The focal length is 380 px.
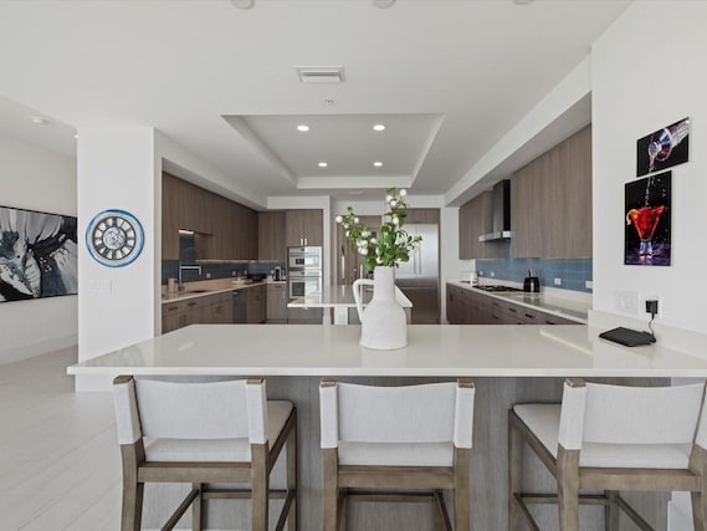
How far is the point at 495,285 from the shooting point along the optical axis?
6.05 metres

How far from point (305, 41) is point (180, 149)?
2591mm

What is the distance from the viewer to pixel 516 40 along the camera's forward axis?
2199mm

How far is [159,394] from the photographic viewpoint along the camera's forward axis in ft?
4.03

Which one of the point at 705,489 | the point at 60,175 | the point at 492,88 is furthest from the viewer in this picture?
the point at 60,175

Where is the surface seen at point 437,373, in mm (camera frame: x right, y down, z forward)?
(295, 375, 1319)

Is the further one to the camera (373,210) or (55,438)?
(373,210)

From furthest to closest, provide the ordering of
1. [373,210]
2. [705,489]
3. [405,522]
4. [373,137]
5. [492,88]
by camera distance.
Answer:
1. [373,210]
2. [373,137]
3. [492,88]
4. [405,522]
5. [705,489]

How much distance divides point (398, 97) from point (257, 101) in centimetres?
111

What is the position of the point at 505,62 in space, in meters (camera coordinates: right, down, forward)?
(0.99, -1.32, 2.45)

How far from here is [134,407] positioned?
1.25 metres

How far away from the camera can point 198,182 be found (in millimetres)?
5106

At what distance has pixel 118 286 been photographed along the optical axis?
3776mm

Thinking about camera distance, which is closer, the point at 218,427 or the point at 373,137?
the point at 218,427

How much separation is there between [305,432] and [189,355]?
61 cm

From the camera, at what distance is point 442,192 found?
279 inches

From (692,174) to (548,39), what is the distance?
1.17 m

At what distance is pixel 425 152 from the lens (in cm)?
472

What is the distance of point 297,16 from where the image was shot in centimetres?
204

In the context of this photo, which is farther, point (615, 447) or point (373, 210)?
point (373, 210)

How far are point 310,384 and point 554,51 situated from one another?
7.90 ft

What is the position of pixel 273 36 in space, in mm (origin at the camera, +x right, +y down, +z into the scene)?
(-452, -1310, 2214)

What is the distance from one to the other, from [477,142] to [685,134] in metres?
2.68
